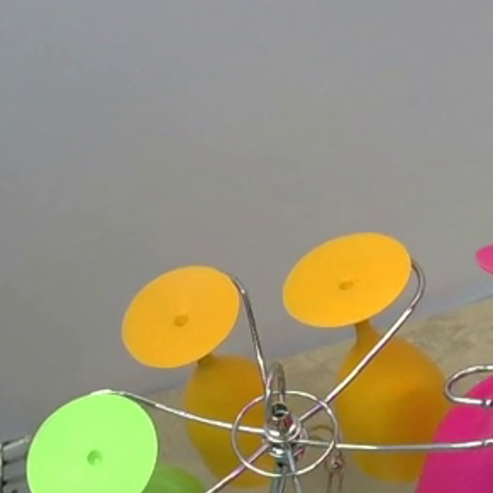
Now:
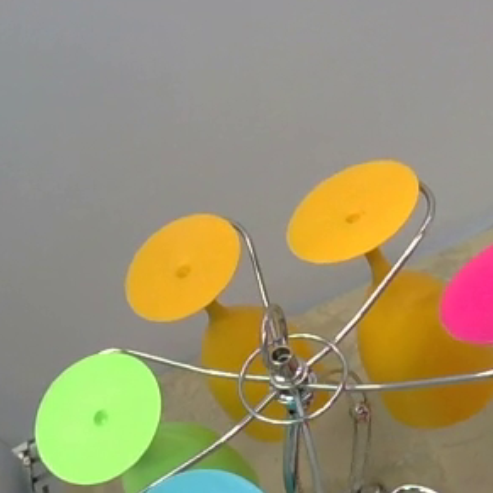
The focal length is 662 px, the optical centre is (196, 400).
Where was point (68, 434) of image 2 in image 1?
[61, 470]
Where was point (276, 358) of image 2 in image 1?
[275, 413]
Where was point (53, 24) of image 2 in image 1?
[92, 53]
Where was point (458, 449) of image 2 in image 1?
out of view
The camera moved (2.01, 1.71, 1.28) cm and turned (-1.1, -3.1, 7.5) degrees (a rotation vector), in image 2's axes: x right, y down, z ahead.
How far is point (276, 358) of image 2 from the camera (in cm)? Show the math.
Same point in image 1: (275, 413)
Lens distortion: small
With the camera's turn undone = (275, 413) rotated by (1.1, 3.1, -7.5) degrees = (312, 388)
Parallax in x = 312 - 276 = 36 px
Pixels from centre = 312 - 196 = 116 px
Depth = (focal length * move right - pixels from centre * move ahead) / parallax = (662 * 2.01 - 116 * 1.28) / 36 = (1330.62 - 148.48) / 36 = 1182.14 / 36 = 32.8 cm
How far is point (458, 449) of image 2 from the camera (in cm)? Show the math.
Same point in image 1: out of view, so can't triangulate
Depth by eye ~ 62.1 cm
